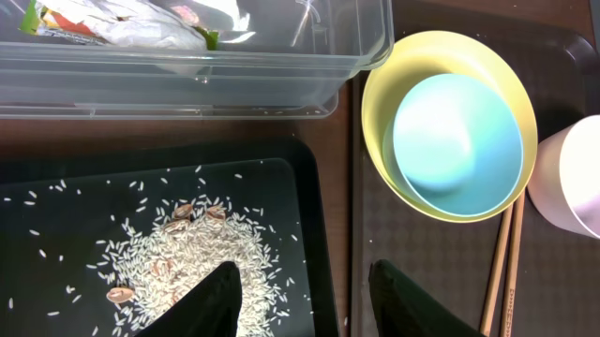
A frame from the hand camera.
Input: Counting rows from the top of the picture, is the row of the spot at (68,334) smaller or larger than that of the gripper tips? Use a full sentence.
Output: The row number is larger for the spot at (68,334).
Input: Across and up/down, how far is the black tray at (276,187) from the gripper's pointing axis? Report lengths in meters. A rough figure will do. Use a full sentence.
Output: Aligning the claw with the black tray at (276,187) in the tool frame takes 0.02 meters to the left and 0.06 meters down.
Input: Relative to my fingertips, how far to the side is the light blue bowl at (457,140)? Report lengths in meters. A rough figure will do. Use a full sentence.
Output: The horizontal offset in the image from the tool tip to the light blue bowl at (457,140) is 0.15 meters to the right.
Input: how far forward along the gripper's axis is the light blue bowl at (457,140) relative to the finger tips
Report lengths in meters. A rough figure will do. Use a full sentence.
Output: Along where the gripper points, the separation between its tips and the light blue bowl at (457,140) is 0.21 meters.
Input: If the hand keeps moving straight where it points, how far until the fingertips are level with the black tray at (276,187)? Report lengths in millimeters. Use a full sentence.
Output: The fingertips would come level with the black tray at (276,187) after a forward move of 157 millimeters.
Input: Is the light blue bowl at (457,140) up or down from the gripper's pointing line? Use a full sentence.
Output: In the tool frame, pointing straight at the light blue bowl at (457,140) requires the gripper to move down.
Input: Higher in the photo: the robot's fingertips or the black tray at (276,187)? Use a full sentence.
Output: The black tray at (276,187) is higher in the photo.
